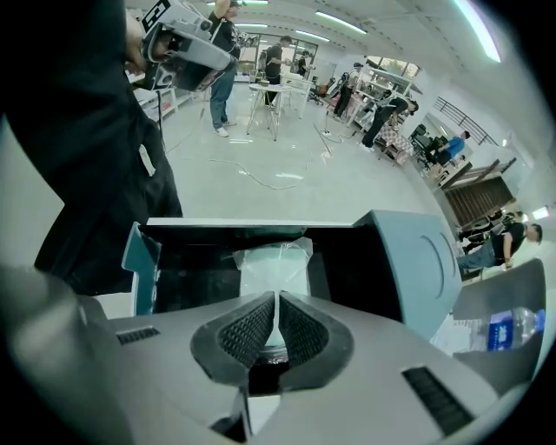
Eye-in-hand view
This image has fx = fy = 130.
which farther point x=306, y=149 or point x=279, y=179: point x=306, y=149
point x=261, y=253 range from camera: 0.4 feet
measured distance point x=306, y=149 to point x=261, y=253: 5.9 feet
